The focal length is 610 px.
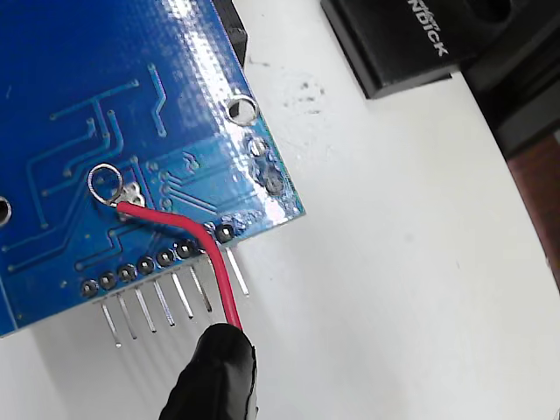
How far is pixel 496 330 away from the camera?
23.2cm

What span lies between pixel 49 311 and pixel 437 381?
15.3cm

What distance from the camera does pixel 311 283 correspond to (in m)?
0.23

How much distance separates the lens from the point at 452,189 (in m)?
0.24

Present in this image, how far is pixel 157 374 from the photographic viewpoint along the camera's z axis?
211 mm

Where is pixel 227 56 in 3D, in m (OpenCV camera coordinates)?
(-0.018, -0.042, 0.158)

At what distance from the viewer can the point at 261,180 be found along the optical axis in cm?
15.2

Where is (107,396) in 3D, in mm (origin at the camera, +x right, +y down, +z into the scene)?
(-71, 69, 206)

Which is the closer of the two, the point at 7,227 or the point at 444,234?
the point at 7,227

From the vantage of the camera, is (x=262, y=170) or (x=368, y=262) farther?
(x=368, y=262)

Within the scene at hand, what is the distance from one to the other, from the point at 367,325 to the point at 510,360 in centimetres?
6.6

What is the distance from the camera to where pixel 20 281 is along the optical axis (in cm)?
13.8

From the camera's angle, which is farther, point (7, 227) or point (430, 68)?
point (430, 68)

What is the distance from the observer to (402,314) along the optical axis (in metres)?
0.23

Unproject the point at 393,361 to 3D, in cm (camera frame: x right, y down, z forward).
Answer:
(3.7, 5.8, 22.4)

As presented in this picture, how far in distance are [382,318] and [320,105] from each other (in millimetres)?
87

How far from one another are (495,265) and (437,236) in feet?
0.10

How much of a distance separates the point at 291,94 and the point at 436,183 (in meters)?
0.07

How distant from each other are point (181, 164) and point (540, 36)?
0.14 m

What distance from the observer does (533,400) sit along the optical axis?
0.751 feet

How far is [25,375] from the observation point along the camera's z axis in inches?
7.96
